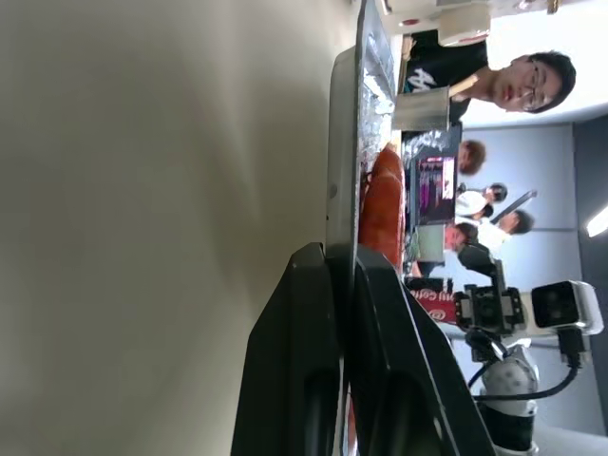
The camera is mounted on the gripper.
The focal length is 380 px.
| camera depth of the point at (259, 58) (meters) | 0.143 |
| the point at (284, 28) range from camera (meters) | 0.161 |
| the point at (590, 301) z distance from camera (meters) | 0.339 |
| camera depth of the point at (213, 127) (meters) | 0.121 |
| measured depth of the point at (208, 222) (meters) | 0.119 |
